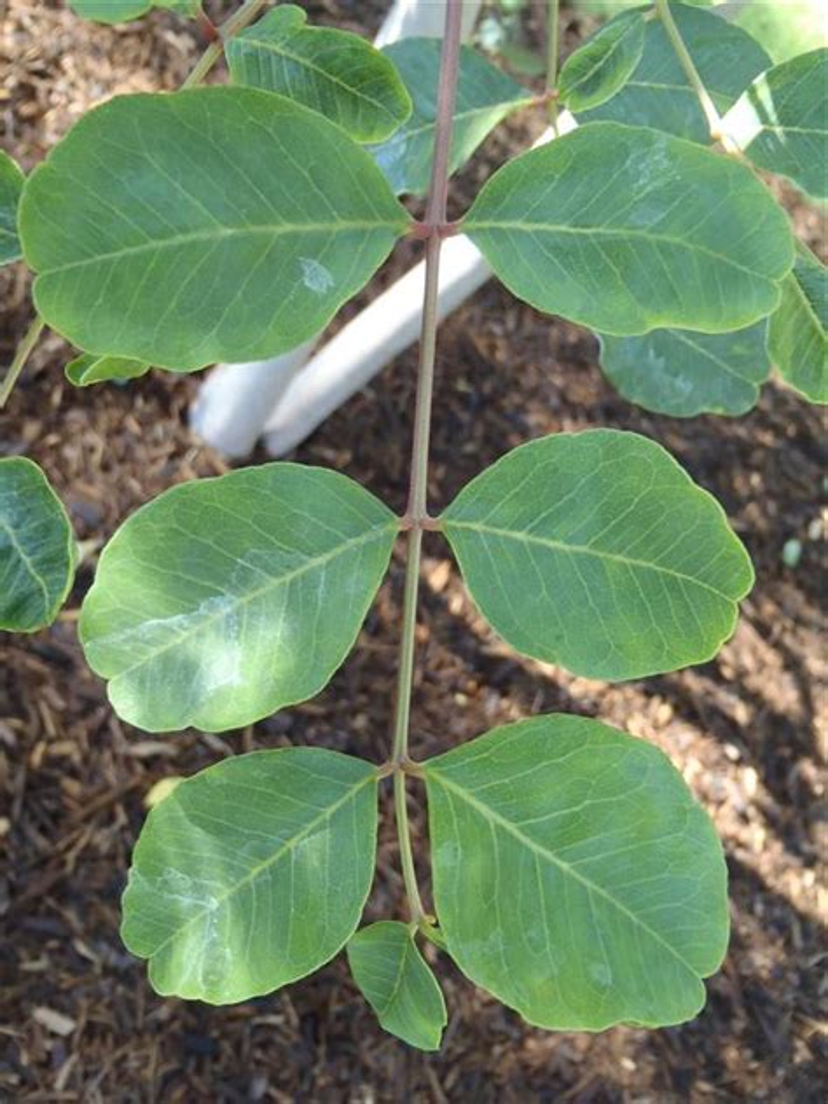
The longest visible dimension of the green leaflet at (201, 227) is 6 cm.
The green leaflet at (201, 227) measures 4 cm across.
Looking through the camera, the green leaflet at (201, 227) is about 31 cm away.
